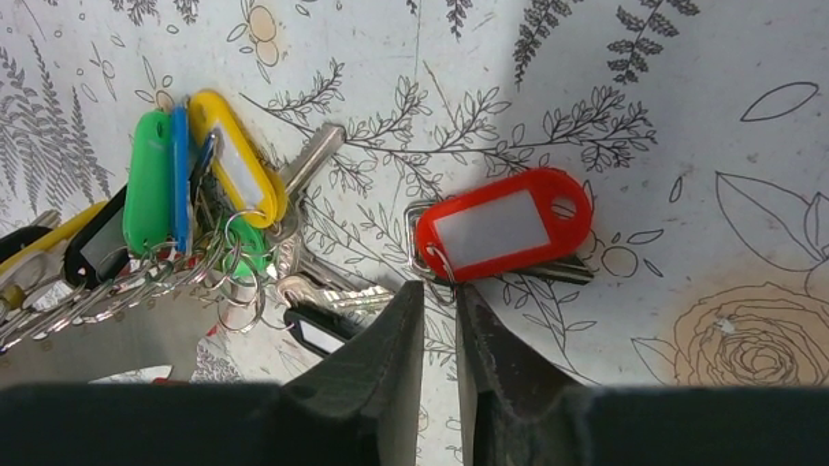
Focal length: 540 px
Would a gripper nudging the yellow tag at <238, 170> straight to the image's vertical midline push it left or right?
right
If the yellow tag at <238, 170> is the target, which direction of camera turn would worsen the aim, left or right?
right
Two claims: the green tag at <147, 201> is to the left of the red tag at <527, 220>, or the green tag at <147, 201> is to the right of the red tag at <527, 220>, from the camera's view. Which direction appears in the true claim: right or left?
left
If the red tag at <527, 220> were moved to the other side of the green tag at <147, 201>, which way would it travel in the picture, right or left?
left
